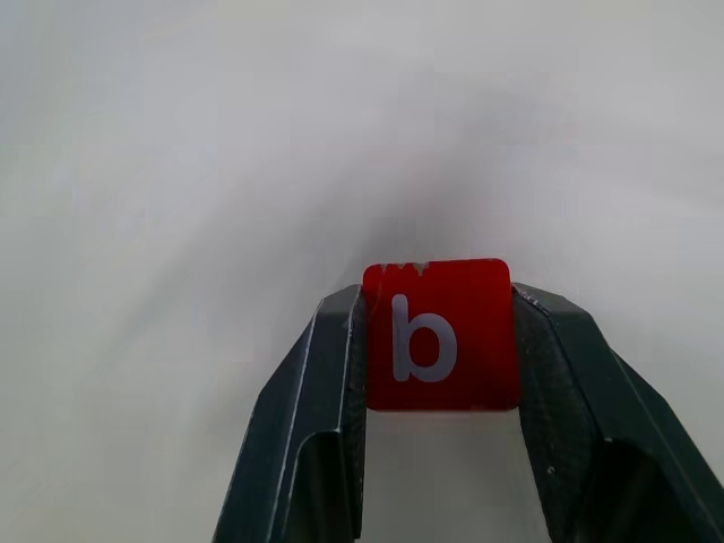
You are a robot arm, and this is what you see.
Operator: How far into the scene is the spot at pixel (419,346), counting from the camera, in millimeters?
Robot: Approximately 93mm.
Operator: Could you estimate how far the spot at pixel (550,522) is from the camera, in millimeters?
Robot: About 71mm.
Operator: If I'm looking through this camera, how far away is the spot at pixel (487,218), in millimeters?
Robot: Around 122mm.
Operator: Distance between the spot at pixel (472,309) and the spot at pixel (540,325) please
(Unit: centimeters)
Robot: About 1.8cm.
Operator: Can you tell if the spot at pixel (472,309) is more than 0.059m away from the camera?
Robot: Yes.
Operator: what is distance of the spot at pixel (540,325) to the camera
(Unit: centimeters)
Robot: It's roughly 7.6cm from the lens.
